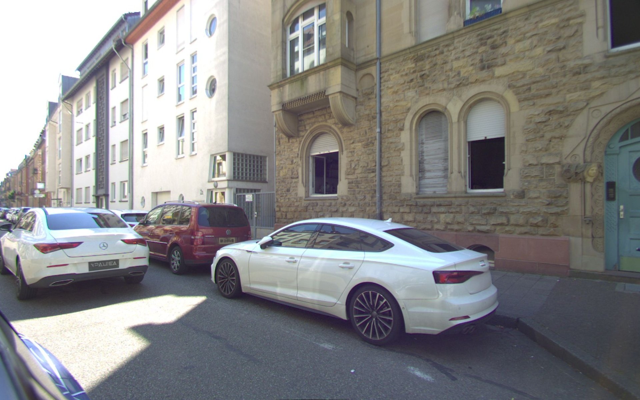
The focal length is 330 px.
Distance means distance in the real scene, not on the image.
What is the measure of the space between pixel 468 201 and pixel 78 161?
37.3 metres

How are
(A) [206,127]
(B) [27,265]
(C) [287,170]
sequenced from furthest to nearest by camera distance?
1. (A) [206,127]
2. (C) [287,170]
3. (B) [27,265]

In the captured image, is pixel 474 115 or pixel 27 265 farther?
pixel 474 115

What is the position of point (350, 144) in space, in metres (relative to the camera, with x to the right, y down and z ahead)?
(1.06, -1.55, 9.79)

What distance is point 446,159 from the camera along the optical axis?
8.03m

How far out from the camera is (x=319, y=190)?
13061mm

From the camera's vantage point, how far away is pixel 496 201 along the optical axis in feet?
23.4

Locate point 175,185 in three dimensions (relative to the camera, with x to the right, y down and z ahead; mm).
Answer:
(-7413, -667, 17722)

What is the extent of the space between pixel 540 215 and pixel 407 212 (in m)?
2.89

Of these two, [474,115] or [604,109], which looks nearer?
[604,109]

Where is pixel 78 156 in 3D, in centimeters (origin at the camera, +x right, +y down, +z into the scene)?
(-2308, -399, 3243)

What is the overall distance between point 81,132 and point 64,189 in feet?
25.0

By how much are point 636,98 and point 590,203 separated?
184 centimetres

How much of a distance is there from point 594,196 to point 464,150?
252 centimetres

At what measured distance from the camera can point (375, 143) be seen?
9.19 meters

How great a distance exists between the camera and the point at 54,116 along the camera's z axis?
129ft

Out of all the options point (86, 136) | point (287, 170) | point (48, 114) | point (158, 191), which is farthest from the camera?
point (48, 114)

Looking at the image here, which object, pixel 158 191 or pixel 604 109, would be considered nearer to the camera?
pixel 604 109

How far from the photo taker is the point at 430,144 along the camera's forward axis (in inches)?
329

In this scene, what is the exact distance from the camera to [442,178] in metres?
8.15

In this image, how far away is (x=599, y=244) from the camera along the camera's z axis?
19.9 feet

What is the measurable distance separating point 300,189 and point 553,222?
7091 millimetres

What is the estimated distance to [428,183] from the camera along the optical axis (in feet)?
27.5
